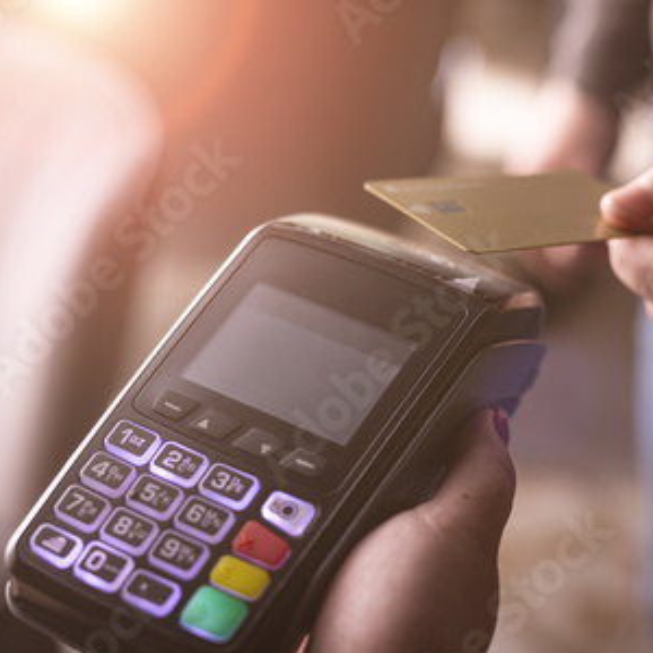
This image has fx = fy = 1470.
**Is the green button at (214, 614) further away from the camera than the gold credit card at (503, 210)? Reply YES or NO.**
NO.

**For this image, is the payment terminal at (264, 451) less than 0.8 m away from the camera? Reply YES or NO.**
YES.

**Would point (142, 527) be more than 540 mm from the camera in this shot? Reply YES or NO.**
NO.

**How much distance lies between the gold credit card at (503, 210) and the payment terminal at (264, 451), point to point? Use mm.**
112 mm.

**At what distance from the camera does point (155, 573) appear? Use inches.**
15.8 in.

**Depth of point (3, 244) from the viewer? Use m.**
0.601 m.

